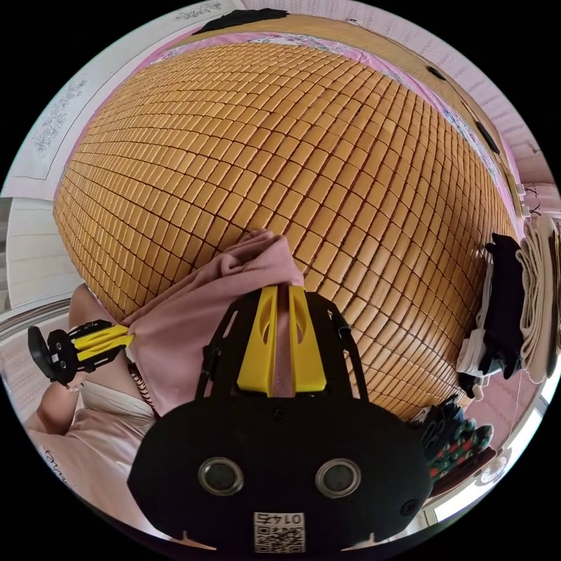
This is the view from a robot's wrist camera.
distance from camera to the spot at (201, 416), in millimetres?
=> ~41 mm
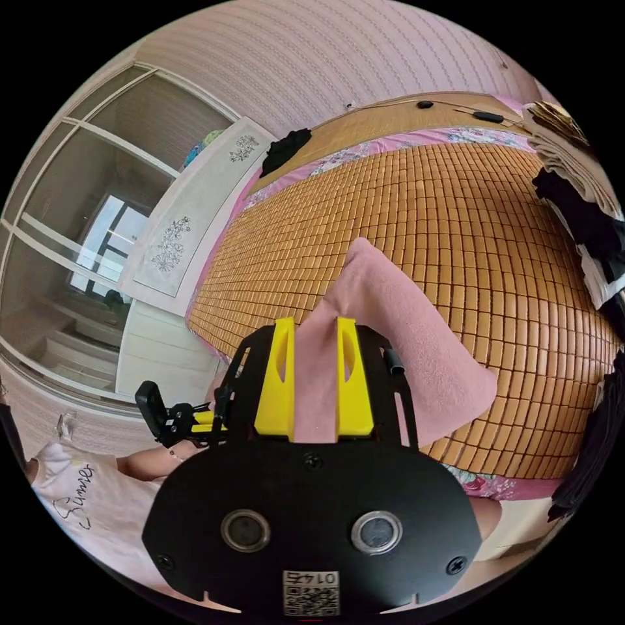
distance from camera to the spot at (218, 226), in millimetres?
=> ~1101 mm
